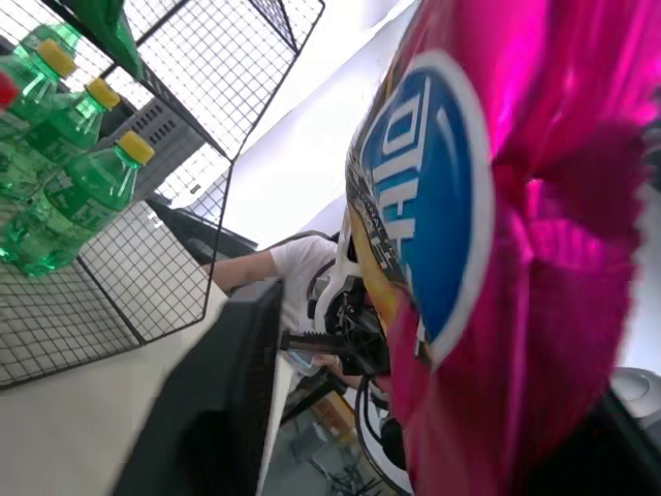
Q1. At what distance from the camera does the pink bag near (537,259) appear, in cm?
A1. The depth is 6.3 centimeters.

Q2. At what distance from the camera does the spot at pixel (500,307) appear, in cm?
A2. The depth is 6.6 centimeters.

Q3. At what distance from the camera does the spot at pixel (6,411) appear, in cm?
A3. The depth is 25.6 centimeters.

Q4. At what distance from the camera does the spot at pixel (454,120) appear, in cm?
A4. The depth is 7.0 centimeters.

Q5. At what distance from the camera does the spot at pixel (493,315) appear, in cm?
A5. The depth is 6.7 centimeters.

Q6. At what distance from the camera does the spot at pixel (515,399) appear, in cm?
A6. The depth is 6.4 centimeters.

